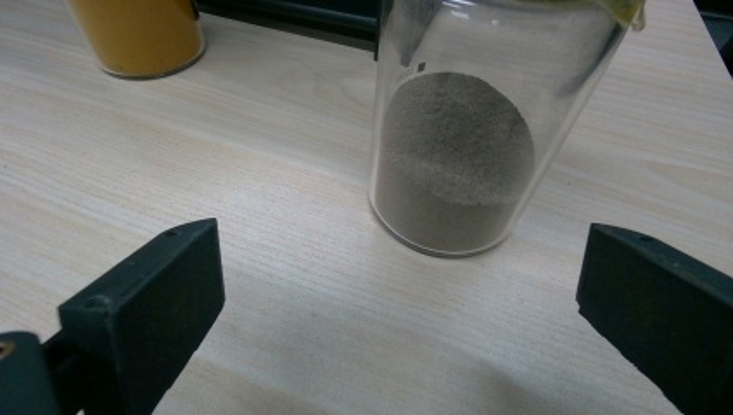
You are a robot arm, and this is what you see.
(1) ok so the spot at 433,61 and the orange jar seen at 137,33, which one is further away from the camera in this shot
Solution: the orange jar seen at 137,33
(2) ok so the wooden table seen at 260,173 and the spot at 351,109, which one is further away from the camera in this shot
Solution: the spot at 351,109
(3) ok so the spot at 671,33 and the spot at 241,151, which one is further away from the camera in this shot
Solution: the spot at 671,33
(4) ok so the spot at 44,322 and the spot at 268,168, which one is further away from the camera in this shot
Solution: the spot at 268,168
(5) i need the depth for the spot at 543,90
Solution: 8.3 centimeters
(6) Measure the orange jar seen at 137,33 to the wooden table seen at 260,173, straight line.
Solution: 9.7 centimeters
